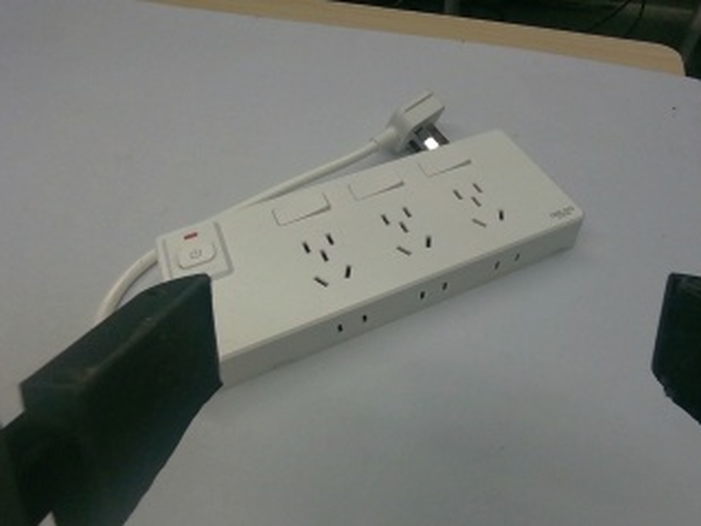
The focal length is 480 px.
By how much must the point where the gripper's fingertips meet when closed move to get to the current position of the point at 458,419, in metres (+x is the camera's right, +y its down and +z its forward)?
(0.030, 0.061, 0.096)

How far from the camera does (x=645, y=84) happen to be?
1.155ft

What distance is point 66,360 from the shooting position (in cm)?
6.6

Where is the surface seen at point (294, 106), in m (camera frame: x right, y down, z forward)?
(-0.042, -0.119, 0.367)

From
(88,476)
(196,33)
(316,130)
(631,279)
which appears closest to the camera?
(88,476)

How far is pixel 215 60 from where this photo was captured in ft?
1.37

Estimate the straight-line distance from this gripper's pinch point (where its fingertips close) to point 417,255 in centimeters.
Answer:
12.5

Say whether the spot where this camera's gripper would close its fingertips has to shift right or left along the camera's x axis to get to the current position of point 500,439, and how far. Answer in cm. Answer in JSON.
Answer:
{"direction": "right", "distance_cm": 4.7}

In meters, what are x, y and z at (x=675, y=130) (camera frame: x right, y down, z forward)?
(0.230, -0.094, 0.317)

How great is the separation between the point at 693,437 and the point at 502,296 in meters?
0.10

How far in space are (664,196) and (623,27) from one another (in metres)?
1.56

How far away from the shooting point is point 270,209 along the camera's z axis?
0.26 m

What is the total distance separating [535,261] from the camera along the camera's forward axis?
0.26 m

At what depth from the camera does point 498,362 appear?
0.22m

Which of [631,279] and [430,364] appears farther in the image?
[631,279]

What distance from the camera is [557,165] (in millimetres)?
304

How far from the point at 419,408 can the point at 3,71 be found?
1.483ft

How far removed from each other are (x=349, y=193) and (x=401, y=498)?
0.15m

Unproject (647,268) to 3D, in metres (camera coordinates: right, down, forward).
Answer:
(0.164, 0.003, 0.249)

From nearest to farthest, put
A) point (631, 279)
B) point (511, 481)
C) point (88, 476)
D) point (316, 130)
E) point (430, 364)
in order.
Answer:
point (88, 476) < point (511, 481) < point (430, 364) < point (631, 279) < point (316, 130)

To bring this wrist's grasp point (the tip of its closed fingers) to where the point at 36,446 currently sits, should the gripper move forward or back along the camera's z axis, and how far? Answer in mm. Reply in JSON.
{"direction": "back", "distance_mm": 51}

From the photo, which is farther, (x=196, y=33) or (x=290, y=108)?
(x=196, y=33)

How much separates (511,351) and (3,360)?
0.816 ft

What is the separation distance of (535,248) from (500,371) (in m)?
0.07

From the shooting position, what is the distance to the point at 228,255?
24.5 centimetres

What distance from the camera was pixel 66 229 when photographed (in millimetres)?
301

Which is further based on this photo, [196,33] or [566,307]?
[196,33]
